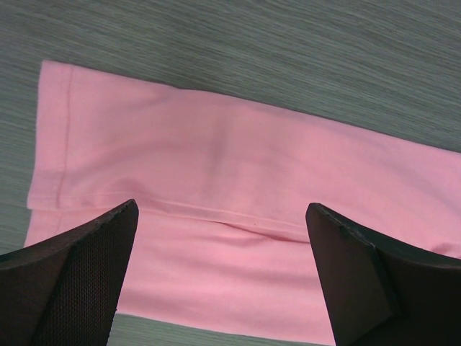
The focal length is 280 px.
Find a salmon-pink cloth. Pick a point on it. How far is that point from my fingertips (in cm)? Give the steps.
Where the fingertips would meet: pixel (224, 209), depth ~ 14.9 cm
Salmon-pink cloth: pixel (223, 173), depth ~ 25.1 cm
Forward = object depth - fingertip depth = 25.1 - 14.9 = 10.2 cm
Right of the fingertips ~ -0.3 cm
Down from the fingertips ~ -1.9 cm
Total distance = sqrt(forward**2 + right**2 + down**2) = sqrt(10.2**2 + (-0.3)**2 + (-1.9)**2) = 10.4 cm
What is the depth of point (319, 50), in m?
0.24
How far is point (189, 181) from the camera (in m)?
0.25
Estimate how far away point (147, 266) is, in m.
0.26
